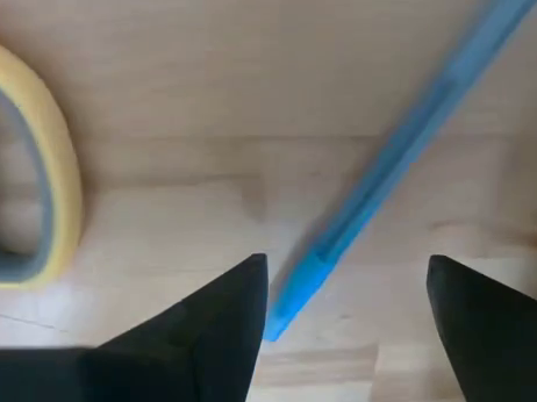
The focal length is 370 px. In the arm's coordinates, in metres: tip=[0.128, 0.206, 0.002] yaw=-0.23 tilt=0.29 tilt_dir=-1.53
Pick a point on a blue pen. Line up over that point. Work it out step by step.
Blue pen: pixel (345, 220)
Where the gripper would land: (346, 243)
Error right in the image ≈ -0.001 m
Error up in the image ≈ 0.008 m
Image right, in the arm's axes = (cos(yaw), sin(yaw)) = (cos(-0.23), sin(-0.23)) = (0.974, -0.228)
Image up, in the arm's axes = (-sin(yaw), cos(yaw)) = (0.228, 0.974)
Move = error right · image right + error up · image up = -0.001 · (0.974, -0.228) + 0.008 · (0.228, 0.974) = (0.001, 0.008) m
Target = tip + move = (0.128, 0.206) + (0.001, 0.008) = (0.129, 0.214) m
Length of the move = √(0.001² + 0.008²) = 0.008 m
Already lined up (within 0.02 m)? 0.008 < 0.02, so yes
